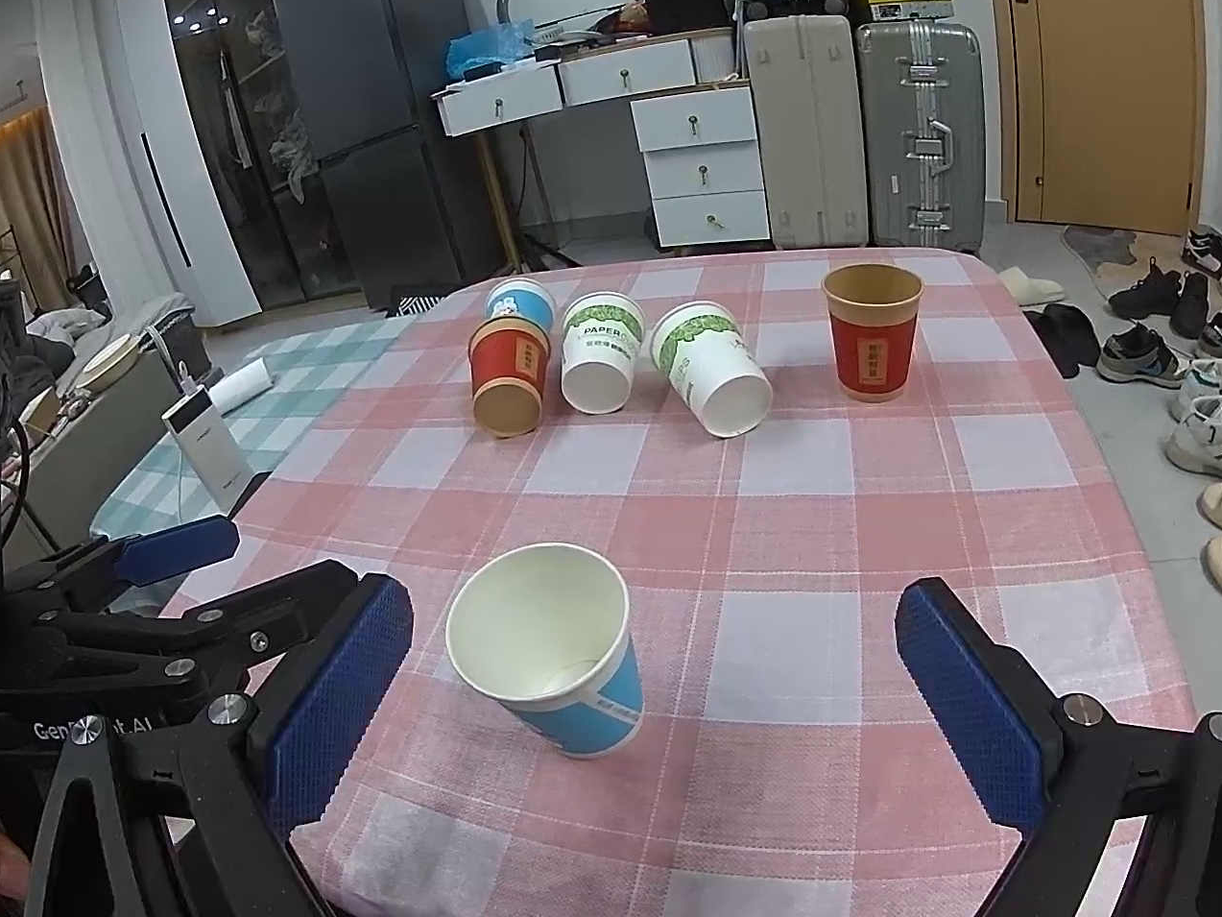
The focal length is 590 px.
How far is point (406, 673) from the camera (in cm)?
29.1
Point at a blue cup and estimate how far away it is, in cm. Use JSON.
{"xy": [539, 635], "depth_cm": 24.9}
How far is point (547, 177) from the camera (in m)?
2.201
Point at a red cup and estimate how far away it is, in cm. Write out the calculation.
Position in the image: (507, 352)
Edges: (471, 377), (545, 377)
Size in pixels = 545 - 471 = 74 px
Physical size ≈ 6.0 cm
Depth = focal length × physical size / size in pixels = 590 × 6.0 / 74 = 47.8 cm
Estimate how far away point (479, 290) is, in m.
0.767
